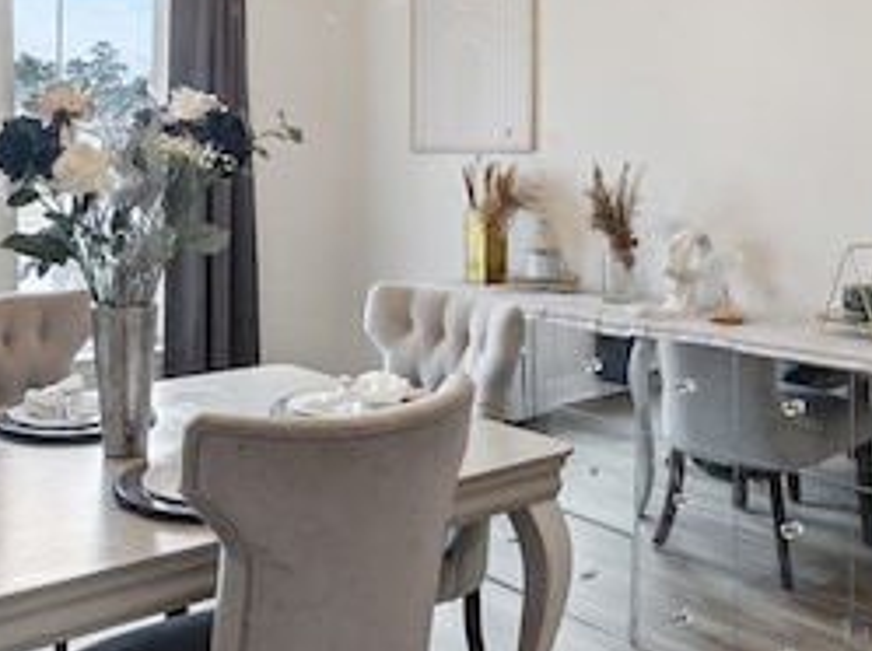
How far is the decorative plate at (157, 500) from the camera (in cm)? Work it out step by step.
Opposite edges: (131, 467), (194, 523)
Real size ≈ 14.7 cm
Size in the image = √((194 - 131)² + (523 - 467)²) = 84 px
Focal length ≈ 1140 px
Distance from the camera = focal length × real size / size in the image = 1140 × 14.7 / 84 = 199.5 cm
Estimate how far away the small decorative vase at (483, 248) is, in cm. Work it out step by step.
Opposite edges: (484, 213), (484, 285)
Real size ≈ 25.0 cm
Size in the image = 285 - 213 = 72 px
Distance from the camera = focal length × real size / size in the image = 1140 × 25.0 / 72 = 395.8 cm
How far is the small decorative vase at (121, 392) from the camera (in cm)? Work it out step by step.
Opposite edges: (125, 306), (125, 461)
Real size ≈ 31.2 cm
Size in the image = 461 - 306 = 155 px
Distance from the camera = focal length × real size / size in the image = 1140 × 31.2 / 155 = 229.5 cm
